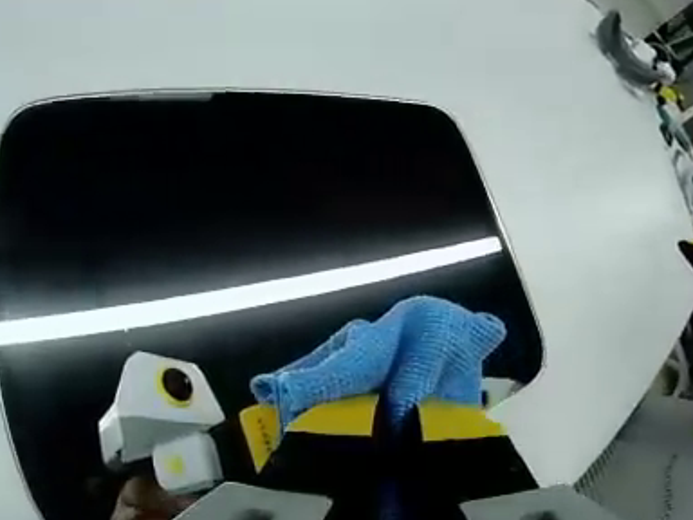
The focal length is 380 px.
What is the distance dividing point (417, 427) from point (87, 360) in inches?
4.02

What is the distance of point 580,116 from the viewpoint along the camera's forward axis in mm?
333

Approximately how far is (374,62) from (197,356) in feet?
0.60

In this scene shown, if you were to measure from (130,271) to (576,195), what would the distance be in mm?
300

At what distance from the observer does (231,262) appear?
13.0cm

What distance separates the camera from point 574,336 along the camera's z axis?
20.6 centimetres

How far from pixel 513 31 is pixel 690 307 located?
412 mm

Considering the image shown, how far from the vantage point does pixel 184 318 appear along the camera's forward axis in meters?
0.12

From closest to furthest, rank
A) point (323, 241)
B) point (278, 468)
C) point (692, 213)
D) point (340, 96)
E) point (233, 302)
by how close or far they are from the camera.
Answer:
point (278, 468), point (233, 302), point (323, 241), point (340, 96), point (692, 213)

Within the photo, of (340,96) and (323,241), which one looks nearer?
(323,241)

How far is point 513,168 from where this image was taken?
9.15 inches

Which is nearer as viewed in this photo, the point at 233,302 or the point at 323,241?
the point at 233,302

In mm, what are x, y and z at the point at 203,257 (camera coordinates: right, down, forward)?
(-50, -1, 126)

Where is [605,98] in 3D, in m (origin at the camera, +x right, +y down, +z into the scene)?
(0.367, -0.231, 0.421)

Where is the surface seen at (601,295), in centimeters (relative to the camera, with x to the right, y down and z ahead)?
(18.6, 2.8, 23.6)

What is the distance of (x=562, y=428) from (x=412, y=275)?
13.0cm

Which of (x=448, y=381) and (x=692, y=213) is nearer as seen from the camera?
(x=448, y=381)

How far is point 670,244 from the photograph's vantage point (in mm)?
360

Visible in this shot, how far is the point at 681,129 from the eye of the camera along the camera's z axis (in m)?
0.71

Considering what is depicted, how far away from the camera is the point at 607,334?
224 millimetres

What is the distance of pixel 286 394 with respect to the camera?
0.11 m

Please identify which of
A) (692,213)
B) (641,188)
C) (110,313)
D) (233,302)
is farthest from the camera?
(692,213)

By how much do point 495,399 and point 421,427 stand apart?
0.08 metres
